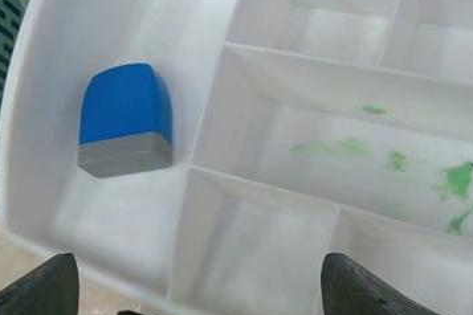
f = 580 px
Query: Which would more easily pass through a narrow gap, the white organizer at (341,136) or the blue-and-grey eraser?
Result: the blue-and-grey eraser
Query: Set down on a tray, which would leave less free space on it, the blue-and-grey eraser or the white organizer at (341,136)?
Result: the white organizer
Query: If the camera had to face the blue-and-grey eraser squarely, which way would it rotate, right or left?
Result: left
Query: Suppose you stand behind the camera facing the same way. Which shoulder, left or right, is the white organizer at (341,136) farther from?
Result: left
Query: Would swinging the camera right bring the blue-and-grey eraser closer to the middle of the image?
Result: no
